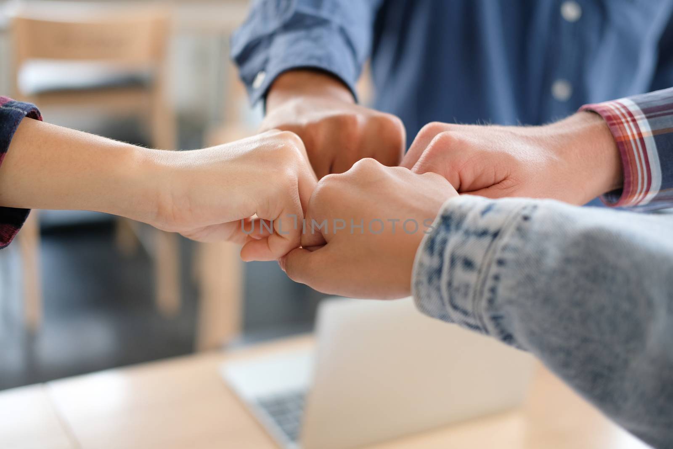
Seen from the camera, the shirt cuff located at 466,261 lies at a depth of 71.9 cm.
